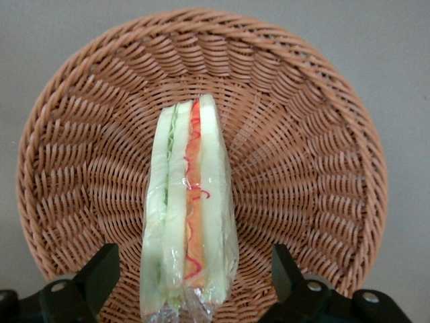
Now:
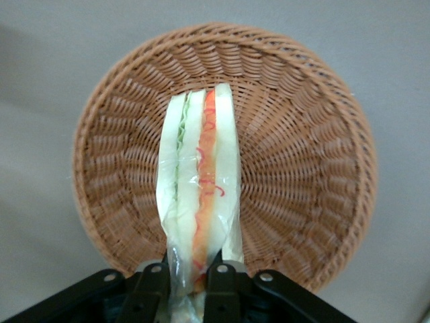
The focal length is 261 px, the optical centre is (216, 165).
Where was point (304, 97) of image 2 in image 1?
[301, 103]
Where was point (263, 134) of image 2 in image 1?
[252, 145]
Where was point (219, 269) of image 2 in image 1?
on the gripper
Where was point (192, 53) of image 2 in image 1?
[169, 46]
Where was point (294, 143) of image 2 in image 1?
[289, 157]
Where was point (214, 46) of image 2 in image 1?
[196, 38]
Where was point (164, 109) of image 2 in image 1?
[136, 113]
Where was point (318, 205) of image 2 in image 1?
[315, 228]
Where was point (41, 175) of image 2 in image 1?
out of view
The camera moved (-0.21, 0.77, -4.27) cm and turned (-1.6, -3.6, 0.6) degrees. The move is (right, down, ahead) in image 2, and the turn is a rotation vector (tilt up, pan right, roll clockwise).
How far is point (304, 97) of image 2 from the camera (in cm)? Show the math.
Match in image 1: (301, 103)
Lens distortion: small
Corrected for the turn = (301, 103) rotated by (1.6, 3.6, -0.6) degrees = (320, 93)
Disparity in x = 320 − 304 = 16 px
Pixels from centre = 320 − 216 = 104 px
Depth = (focal length × move right − pixels from centre × move ahead) / disparity = (261 × (-0.21) − 104 × (-4.27)) / 16 = (-54.81 − (-444.08)) / 16 = 389.27 / 16 = 24.3 cm
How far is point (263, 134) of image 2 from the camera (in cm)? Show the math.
Match in image 1: (252, 145)
Lens distortion: small
Corrected for the turn = (252, 145) rotated by (1.6, 3.6, -0.6) degrees = (269, 137)
Disparity in x = 269 − 263 = 6 px, too small to triangulate
Estimated depth ≈ 27.2 cm
